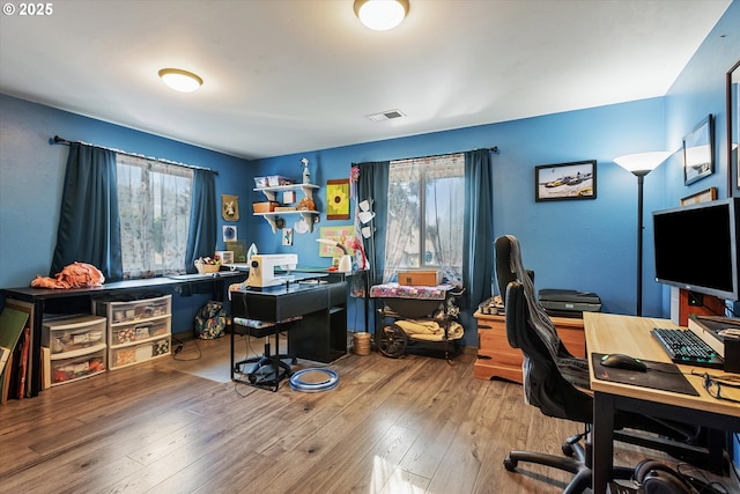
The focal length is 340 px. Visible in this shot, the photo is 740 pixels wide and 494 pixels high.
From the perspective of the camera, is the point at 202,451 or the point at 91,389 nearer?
the point at 202,451

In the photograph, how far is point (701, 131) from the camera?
2.02 meters

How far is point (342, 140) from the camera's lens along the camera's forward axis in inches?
163

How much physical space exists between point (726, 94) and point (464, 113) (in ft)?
6.09

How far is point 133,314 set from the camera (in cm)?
329

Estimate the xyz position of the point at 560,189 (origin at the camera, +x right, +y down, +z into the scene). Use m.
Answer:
(1.80, -0.55, 3.21)

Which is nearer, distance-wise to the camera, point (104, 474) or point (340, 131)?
point (104, 474)

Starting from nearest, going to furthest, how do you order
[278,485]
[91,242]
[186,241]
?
[278,485] < [91,242] < [186,241]

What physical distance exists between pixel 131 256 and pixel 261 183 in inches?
70.2

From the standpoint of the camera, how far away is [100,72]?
2.44 meters

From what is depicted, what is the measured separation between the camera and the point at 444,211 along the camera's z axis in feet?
12.4

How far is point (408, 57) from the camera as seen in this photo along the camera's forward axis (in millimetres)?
2256

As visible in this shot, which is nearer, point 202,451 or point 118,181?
point 202,451

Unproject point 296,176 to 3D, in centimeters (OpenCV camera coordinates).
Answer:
(-103, -99, 477)

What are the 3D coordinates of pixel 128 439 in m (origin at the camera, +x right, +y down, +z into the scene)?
(-1.43, 1.14, 2.01)

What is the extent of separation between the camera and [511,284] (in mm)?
1382

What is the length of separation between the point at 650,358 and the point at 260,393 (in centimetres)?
246

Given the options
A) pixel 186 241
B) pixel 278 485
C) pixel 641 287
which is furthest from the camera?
pixel 186 241

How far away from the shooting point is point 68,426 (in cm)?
215

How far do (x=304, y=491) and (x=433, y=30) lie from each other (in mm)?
2525

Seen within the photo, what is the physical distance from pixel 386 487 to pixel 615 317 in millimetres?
1681

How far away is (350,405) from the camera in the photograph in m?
2.45

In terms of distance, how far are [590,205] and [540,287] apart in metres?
0.88
